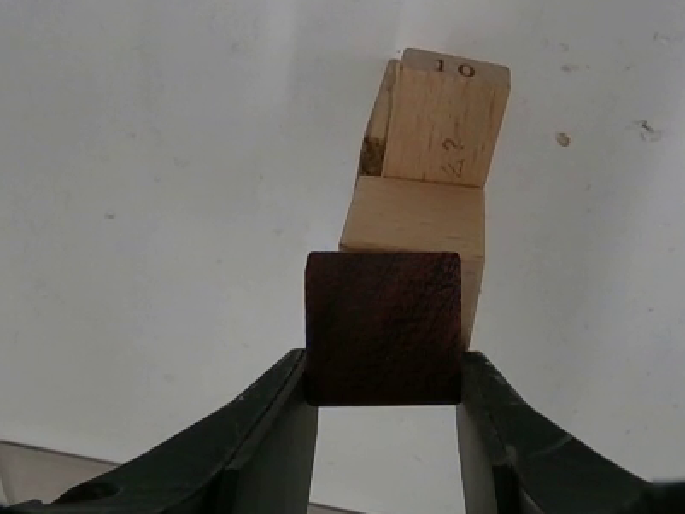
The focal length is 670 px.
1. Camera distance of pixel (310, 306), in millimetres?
about 125 mm
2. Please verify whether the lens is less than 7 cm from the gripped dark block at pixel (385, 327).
no
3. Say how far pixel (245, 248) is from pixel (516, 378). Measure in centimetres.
about 13 cm
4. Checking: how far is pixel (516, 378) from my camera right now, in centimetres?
about 29 cm
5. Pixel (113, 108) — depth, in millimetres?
about 243 mm
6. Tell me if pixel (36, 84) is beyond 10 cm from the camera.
yes
